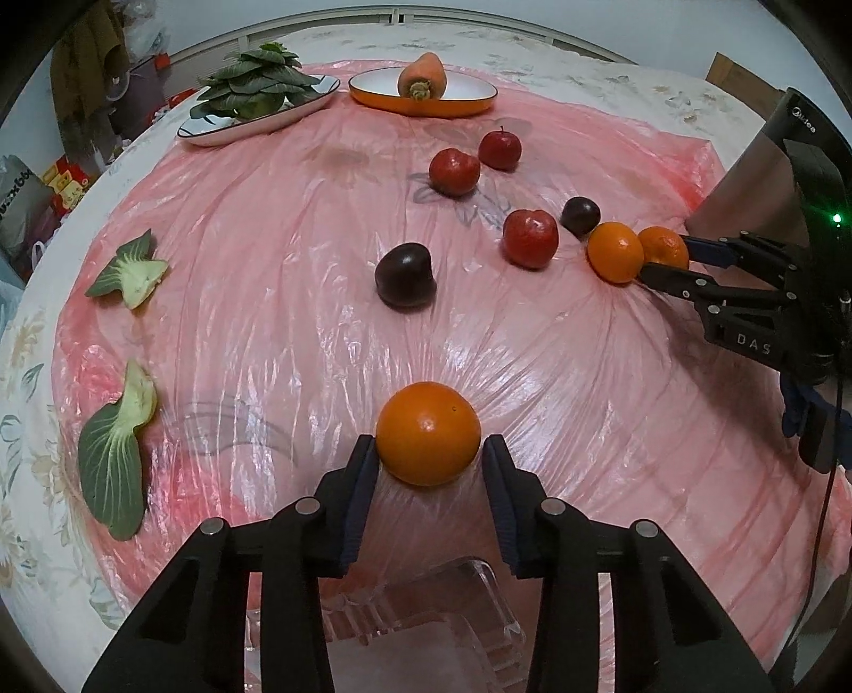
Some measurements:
> A rangefinder aimed at the carrot accidentally measured the orange at (427,429) instead. Is the resulting reading for the carrot too low or too high?
Too low
> Which of the orange at (427,429) or the red fruit at (453,171) could the wrist camera touch with a shorter straight move?
The orange
